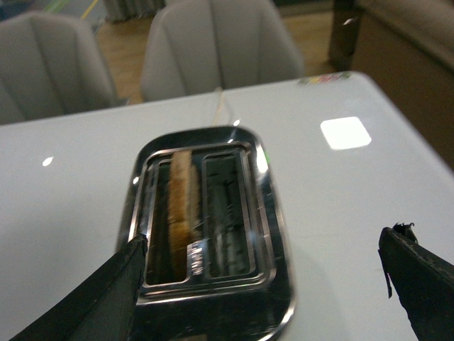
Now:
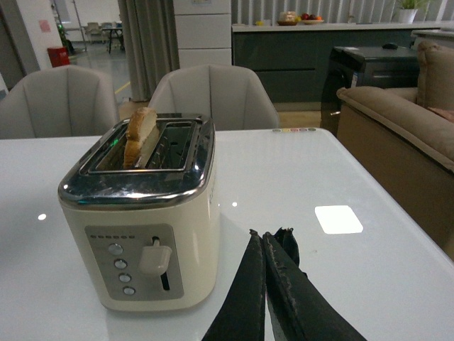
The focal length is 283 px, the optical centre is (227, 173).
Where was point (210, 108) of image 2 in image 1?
[217, 53]
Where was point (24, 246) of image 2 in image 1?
[60, 289]
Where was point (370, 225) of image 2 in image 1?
[436, 223]
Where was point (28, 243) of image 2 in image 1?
[63, 284]
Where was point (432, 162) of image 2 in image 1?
out of view
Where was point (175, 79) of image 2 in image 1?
[169, 19]
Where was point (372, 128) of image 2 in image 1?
[401, 46]
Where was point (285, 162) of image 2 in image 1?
[323, 133]
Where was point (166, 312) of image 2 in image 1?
out of view
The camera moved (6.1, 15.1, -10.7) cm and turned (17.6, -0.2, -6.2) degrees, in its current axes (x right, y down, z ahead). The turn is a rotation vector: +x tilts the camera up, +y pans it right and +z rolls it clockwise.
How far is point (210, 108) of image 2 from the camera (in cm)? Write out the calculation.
Match in image 1: (217, 53)
Lens distortion: small
With the camera's turn undone = (217, 53) rotated by (-17.6, 0.2, 6.2) degrees = (226, 146)
Parallax in y = 146 - 108 = 38 px
Pixels from centre = 146 - 173 = -27 px
Depth = (focal length * move down - pixels from centre * move ahead) / parallax = (283 * 15.1 - (-27) * (-10.7)) / 38 = (4273.3 - 288.9) / 38 = 3984.4 / 38 = 104.9 cm
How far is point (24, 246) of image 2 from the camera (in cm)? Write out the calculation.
Match in image 1: (60, 289)
Lens distortion: small
With the camera's turn undone = (60, 289) rotated by (-17.6, 0.2, 6.2) degrees = (11, 384)
Parallax in y = 384 - 246 = 138 px
Pixels from centre = 384 - 173 = 211 px
Depth = (focal length * move down - pixels from centre * move ahead) / parallax = (283 * 15.1 - 211 * (-10.7)) / 138 = (4273.3 - (-2257.7)) / 138 = 6531 / 138 = 47.3 cm
